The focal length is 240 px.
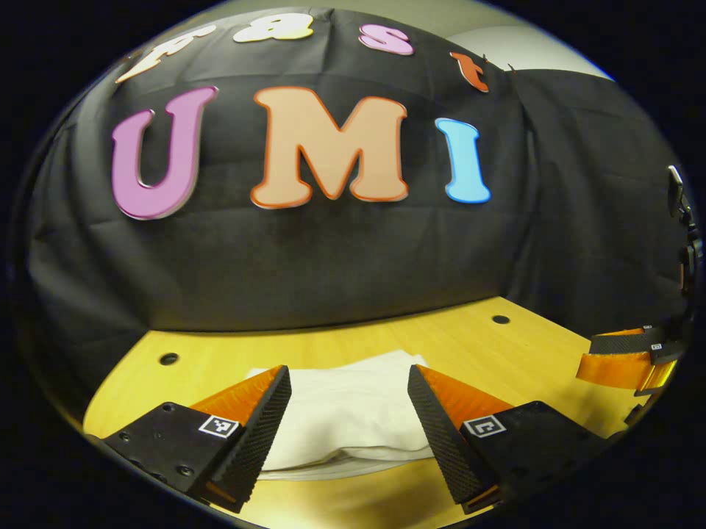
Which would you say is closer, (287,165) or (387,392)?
(387,392)

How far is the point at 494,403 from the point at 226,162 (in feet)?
1.696

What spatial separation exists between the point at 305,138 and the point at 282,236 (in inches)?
9.20

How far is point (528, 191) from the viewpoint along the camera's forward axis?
2.099 ft

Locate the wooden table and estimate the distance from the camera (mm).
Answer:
(507, 353), 395 mm

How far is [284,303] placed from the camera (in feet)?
1.652

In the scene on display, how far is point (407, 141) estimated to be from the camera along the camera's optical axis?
18.80 inches

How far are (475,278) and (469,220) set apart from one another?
0.204 metres

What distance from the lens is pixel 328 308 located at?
0.536 m

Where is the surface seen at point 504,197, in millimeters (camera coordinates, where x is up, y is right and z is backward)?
(244, 476, -605)

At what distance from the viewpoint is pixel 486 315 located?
0.568 metres

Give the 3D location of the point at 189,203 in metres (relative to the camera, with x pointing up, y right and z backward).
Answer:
(0.137, -0.321, -0.368)

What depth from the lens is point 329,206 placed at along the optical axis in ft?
1.526

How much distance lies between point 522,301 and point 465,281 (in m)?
0.373

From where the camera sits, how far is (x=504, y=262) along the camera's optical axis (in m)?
0.672

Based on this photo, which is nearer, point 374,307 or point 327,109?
point 327,109

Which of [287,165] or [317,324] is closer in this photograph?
[287,165]

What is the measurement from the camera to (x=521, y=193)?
2.074ft
